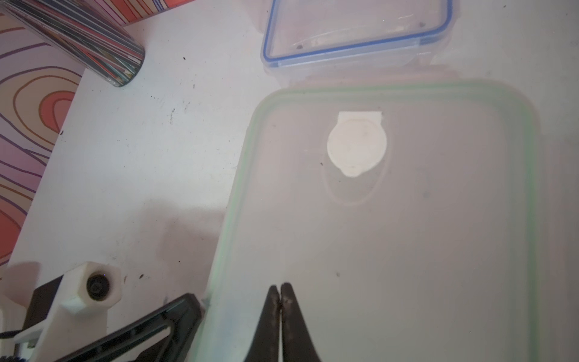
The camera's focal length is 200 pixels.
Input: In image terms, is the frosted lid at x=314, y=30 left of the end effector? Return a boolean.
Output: False
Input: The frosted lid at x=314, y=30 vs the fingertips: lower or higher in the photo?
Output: Higher.
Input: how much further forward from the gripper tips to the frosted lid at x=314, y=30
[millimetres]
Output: 209 mm.
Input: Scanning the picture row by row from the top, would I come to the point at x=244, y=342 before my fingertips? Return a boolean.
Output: False.
